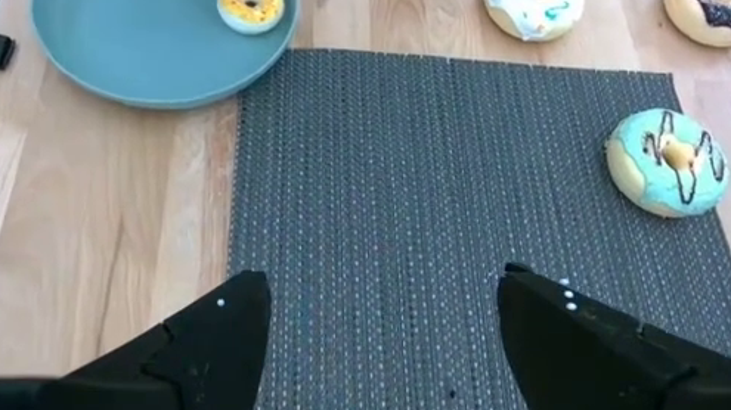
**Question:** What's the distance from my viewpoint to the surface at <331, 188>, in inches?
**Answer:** The surface at <331, 188> sits about 12.6 inches away.

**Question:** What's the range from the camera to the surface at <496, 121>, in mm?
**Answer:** Looks like 366 millimetres.

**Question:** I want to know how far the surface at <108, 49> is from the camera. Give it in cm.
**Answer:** About 32.1 centimetres.

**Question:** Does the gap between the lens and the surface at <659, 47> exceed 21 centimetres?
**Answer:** Yes.

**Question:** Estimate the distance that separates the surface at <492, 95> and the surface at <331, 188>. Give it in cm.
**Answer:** Estimated: 15.2 centimetres.

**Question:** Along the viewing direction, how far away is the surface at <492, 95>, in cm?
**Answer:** It's 37.5 centimetres away.

